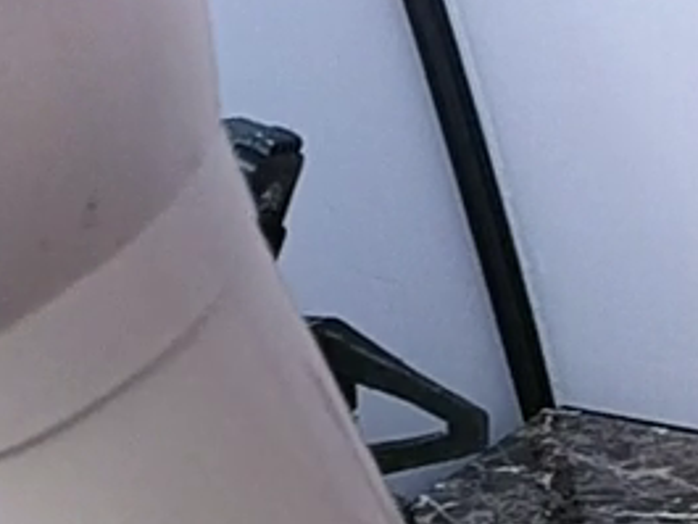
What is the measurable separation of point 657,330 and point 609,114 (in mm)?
209

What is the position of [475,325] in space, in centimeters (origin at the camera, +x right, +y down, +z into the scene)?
(13.4, 6.7, 95.1)

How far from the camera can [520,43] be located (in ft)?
2.71

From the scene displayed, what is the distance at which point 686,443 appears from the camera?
763 millimetres

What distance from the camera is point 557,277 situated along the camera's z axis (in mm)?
904

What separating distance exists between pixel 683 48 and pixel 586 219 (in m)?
0.21

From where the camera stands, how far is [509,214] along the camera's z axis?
3.032 ft

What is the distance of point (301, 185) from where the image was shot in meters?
0.82

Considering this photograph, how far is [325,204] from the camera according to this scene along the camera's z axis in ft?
2.75

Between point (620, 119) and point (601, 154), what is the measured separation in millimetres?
43

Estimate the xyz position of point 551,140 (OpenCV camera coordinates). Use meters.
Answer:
(0.192, -0.117, 0.842)

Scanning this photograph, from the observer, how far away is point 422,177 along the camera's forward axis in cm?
90.7

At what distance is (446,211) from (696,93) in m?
0.31

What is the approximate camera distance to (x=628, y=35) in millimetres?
727

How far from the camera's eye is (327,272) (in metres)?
0.84

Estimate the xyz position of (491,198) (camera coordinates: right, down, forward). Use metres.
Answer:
(0.146, -0.066, 0.922)
